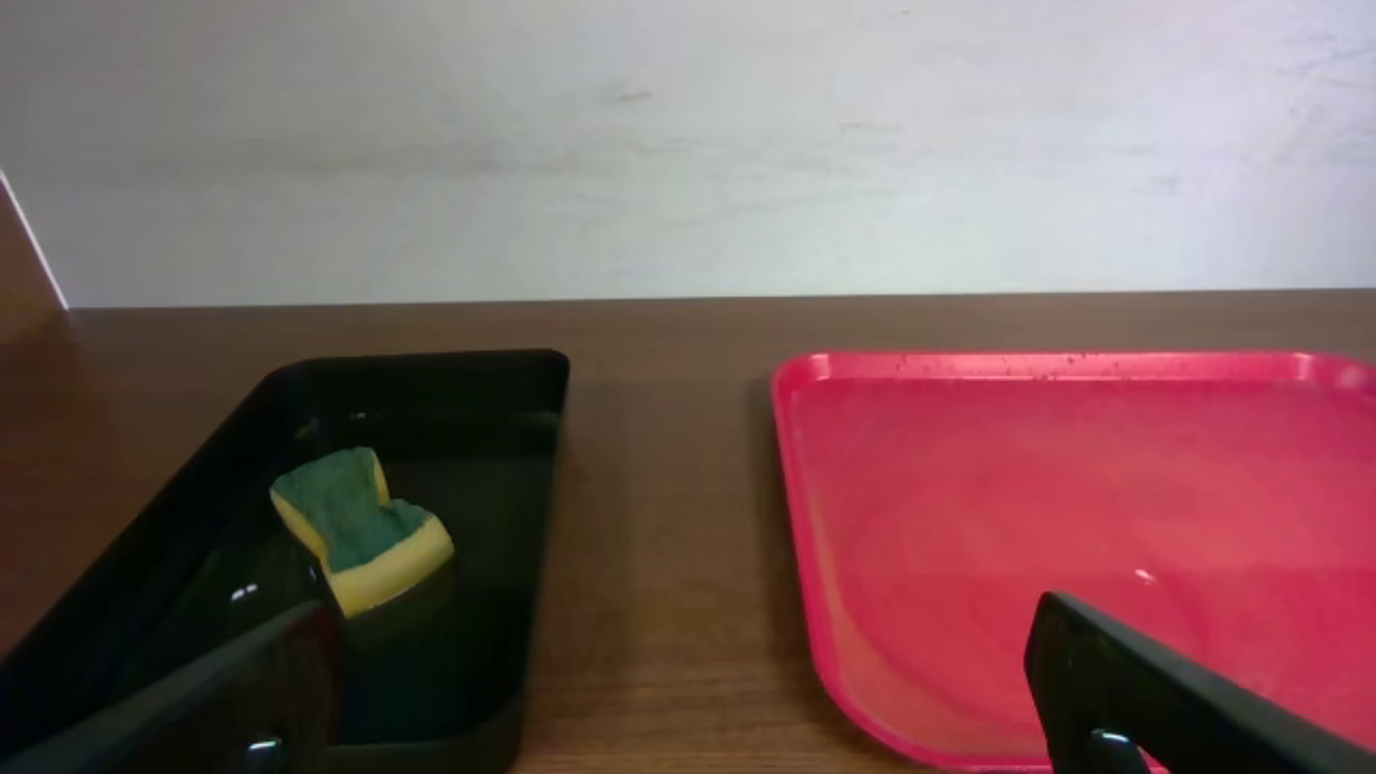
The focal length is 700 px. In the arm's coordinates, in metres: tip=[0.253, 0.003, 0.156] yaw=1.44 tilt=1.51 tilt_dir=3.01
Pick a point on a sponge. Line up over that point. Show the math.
Sponge: at (379, 545)
Spot straight below the gripper: below the image
Offset right in the image: about -0.143 m
Offset up in the image: about 0.175 m
Image right, in the arm's axes = (cos(yaw), sin(yaw)) = (cos(1.44), sin(1.44)) = (0.130, 0.991)
Image up, in the arm's axes = (-sin(yaw), cos(yaw)) = (-0.991, 0.130)
Move = offset right * image right + offset up * image up = -0.143 * (0.130, 0.991) + 0.175 * (-0.991, 0.130) = (-0.192, -0.119) m
Target = tip + move = (0.253, 0.003) + (-0.192, -0.119) = (0.061, -0.116) m
Length of the move = sqrt((-0.192)^2 + (-0.119)^2) = 0.226 m
Lined up to begin with (within 0.02 m)? 0.226 >= 0.02, so no
